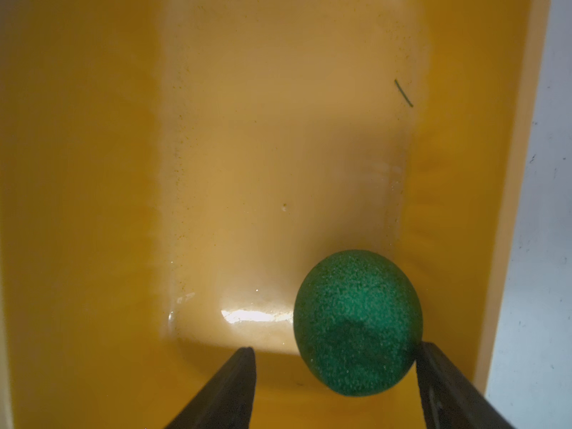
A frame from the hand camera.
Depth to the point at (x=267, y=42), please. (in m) 0.135
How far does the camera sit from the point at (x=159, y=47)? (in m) 0.133
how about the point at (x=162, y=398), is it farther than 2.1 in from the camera Yes.
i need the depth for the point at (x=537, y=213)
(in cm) 12.7
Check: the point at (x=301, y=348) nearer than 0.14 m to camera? Yes.
